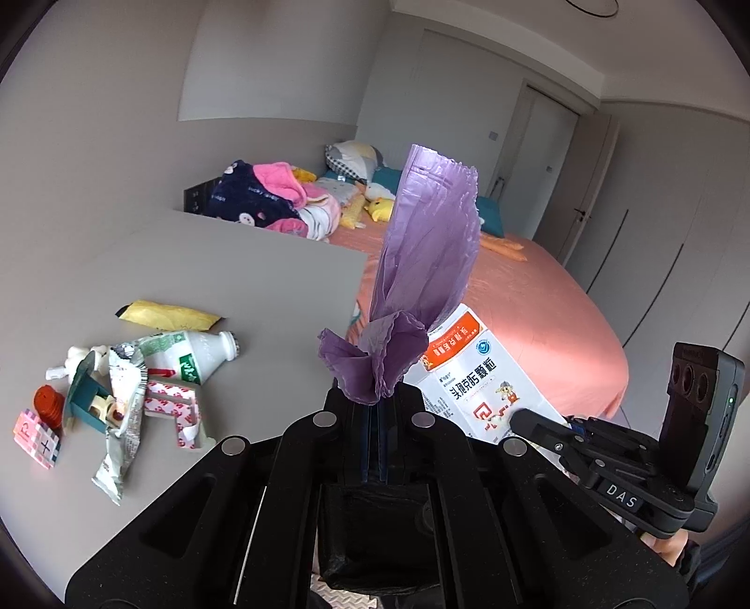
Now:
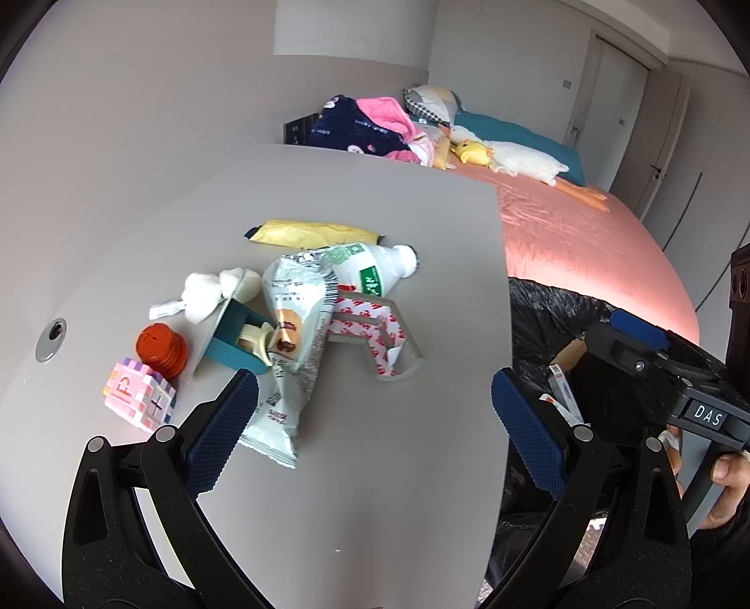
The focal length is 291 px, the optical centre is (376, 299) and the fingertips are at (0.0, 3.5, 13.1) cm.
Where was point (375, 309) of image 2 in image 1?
[184, 392]
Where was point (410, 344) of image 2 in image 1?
[205, 424]
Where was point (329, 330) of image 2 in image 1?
[145, 407]
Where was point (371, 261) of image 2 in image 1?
[188, 349]
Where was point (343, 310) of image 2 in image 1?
[159, 391]
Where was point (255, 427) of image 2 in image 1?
[97, 472]
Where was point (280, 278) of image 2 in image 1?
[111, 363]
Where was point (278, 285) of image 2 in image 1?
[112, 369]
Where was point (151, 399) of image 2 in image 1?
[41, 442]
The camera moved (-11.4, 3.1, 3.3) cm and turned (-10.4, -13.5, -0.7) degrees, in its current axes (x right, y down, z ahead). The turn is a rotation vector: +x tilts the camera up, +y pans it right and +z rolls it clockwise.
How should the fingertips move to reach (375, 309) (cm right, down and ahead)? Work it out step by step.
In image 1: (184, 392)
Lens distortion: too large to triangulate
Depth ≈ 21.4 cm
Right of the camera = (x − centre x) × depth / focal length = (375 − 376) × 21.4 / 291 = -0.1 cm
Down from the camera = (y − centre y) × depth / focal length = (309 − 299) × 21.4 / 291 = 0.7 cm
Offset = (right, down, depth) − fingertips = (-0.1, 0.7, 21.4) − (0.0, 3.5, 13.1) = (-0.1, -2.8, 8.3) cm
Between the fingers? no
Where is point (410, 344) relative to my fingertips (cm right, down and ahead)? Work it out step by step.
In image 1: (205, 424)
Lens distortion: too large to triangulate
Depth ≈ 20.0 cm
Right of the camera = (x − centre x) × depth / focal length = (410 − 376) × 20.0 / 291 = 2.3 cm
Down from the camera = (y − centre y) × depth / focal length = (344 − 299) × 20.0 / 291 = 3.1 cm
Offset = (right, down, depth) − fingertips = (2.3, 3.1, 20.0) − (0.0, 3.5, 13.1) = (2.3, -0.4, 6.9) cm
Between the fingers? no
